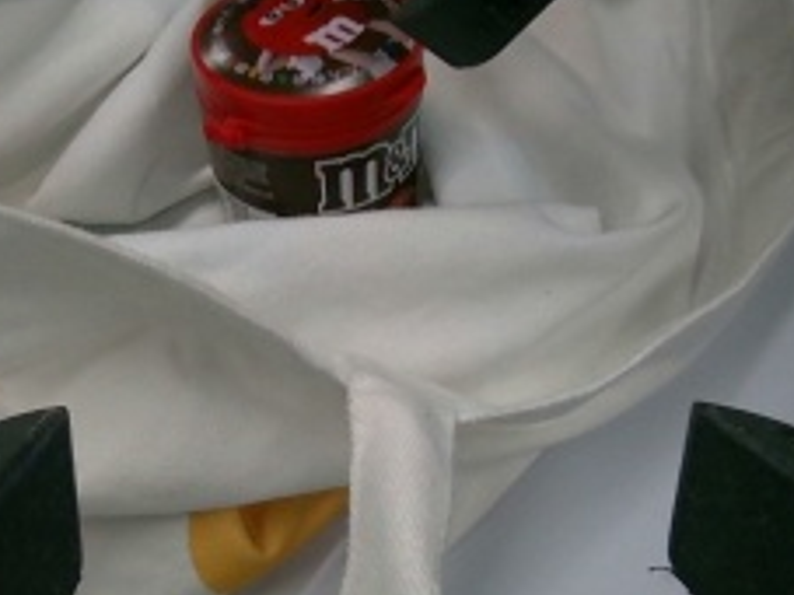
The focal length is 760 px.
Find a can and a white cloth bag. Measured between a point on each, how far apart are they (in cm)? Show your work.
Can: at (309, 75), depth ≈ 19.2 cm
White cloth bag: at (372, 351), depth ≈ 18.0 cm
Difference in the image plane ≈ 7.2 cm
Depth difference = 19.2 - 18.0 = 1.2 cm
Straight-line distance = sqrt(difference in the image plane^2 + depth difference^2) = sqrt(7.2^2 + 1.2^2) = 7.3 cm
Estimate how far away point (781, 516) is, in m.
0.078
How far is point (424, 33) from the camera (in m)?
0.163
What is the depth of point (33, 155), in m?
0.231
